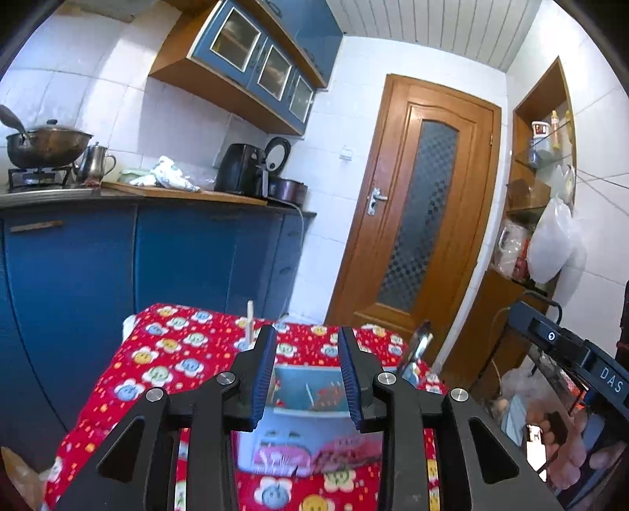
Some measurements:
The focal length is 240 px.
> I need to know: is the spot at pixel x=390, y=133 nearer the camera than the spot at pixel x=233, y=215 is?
No
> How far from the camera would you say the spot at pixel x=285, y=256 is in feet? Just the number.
4.8
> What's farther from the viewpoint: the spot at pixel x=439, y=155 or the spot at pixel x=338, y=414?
spot at pixel x=439, y=155
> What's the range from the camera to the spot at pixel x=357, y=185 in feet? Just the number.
4.9
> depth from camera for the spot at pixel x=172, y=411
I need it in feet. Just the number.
0.2
